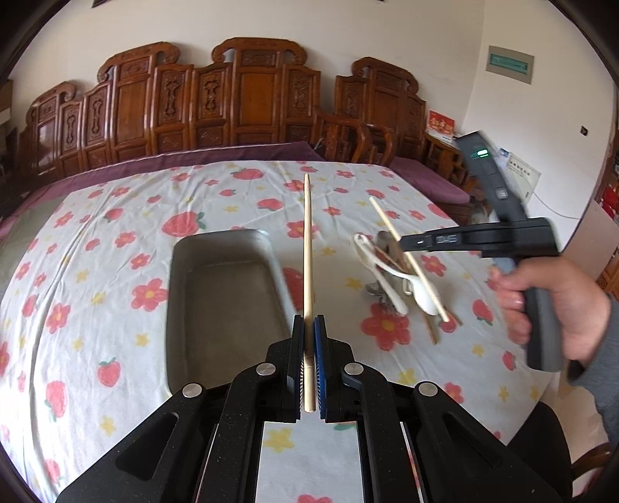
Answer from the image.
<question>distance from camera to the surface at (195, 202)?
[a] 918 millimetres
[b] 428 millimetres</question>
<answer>b</answer>
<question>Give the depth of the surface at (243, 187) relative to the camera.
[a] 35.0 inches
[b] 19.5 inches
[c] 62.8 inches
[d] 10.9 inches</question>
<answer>b</answer>
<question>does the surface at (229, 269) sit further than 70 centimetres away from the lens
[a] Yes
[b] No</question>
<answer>b</answer>
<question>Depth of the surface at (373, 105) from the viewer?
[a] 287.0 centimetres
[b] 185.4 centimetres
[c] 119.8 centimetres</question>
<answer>c</answer>
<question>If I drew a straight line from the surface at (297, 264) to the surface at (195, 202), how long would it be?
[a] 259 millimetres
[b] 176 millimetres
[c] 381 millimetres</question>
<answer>a</answer>
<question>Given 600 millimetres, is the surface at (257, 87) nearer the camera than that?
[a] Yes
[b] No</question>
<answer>b</answer>
